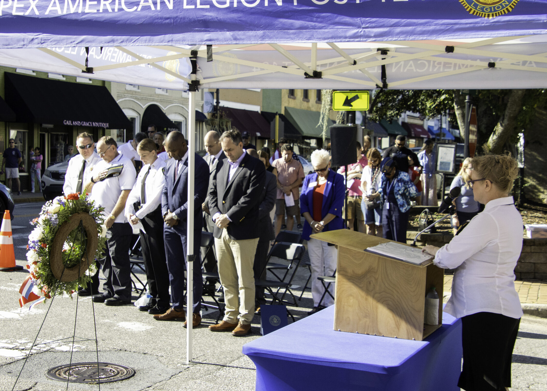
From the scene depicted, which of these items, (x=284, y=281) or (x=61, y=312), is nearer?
(x=61, y=312)

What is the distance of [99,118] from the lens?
28.4 m

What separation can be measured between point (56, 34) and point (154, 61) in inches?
78.7

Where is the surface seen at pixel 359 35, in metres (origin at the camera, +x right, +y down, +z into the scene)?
(0.49, -0.91, 3.66)

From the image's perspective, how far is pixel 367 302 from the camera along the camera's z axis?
4050 mm

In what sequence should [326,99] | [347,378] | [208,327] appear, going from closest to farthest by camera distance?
1. [347,378]
2. [208,327]
3. [326,99]

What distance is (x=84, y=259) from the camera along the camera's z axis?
4877 mm

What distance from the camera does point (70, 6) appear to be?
4083 millimetres

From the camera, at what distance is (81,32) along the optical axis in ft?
13.3

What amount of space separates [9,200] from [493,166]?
12.8 meters

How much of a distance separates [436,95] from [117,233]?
13163mm

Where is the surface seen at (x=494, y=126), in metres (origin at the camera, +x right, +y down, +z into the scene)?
(5.94, -1.85, 17.31)

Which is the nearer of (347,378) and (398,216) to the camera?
(347,378)

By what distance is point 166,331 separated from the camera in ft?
22.4

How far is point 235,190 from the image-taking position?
679 centimetres

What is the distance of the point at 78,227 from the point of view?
15.8 feet

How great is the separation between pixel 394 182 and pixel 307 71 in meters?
3.88

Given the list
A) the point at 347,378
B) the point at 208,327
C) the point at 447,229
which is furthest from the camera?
the point at 447,229

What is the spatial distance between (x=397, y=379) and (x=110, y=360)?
319 cm

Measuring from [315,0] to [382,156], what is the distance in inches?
288

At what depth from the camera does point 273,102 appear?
4002 cm

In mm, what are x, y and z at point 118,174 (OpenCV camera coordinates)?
(-1924, -262, 7939)
